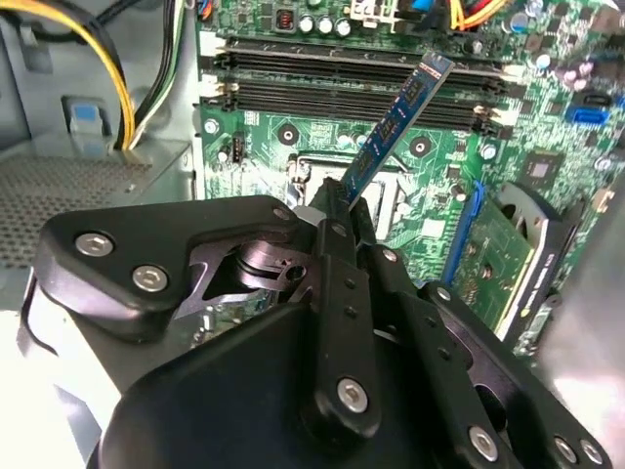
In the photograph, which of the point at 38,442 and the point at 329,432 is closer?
the point at 329,432

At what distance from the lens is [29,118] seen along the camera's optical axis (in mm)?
231

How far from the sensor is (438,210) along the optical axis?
240 mm

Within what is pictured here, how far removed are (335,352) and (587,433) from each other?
66 millimetres

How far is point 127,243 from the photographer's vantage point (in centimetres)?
7.7

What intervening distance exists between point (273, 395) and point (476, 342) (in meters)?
0.066

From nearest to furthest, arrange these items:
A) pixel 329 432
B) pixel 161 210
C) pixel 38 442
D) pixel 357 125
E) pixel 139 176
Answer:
1. pixel 329 432
2. pixel 161 210
3. pixel 38 442
4. pixel 139 176
5. pixel 357 125

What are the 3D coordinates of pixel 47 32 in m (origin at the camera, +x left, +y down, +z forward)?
(0.142, -0.107, 0.206)

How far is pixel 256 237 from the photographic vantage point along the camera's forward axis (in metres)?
0.107

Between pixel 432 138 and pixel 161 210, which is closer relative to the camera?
pixel 161 210

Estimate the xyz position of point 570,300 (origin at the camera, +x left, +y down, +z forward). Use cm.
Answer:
(-18.0, 4.8, 26.5)

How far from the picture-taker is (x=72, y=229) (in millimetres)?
74

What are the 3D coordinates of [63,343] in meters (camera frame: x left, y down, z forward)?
(0.047, 0.021, 0.073)

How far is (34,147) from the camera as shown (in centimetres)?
21.0

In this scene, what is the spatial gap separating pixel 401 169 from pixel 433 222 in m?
0.043

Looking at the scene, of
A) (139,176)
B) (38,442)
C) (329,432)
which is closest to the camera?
(329,432)

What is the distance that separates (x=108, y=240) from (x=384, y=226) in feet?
0.613

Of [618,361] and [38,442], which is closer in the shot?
[38,442]

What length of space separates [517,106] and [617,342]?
0.521ft

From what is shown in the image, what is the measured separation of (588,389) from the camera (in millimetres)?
253

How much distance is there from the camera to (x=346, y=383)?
0.219 ft

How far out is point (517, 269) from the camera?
0.177 m

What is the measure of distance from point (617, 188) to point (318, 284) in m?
0.228
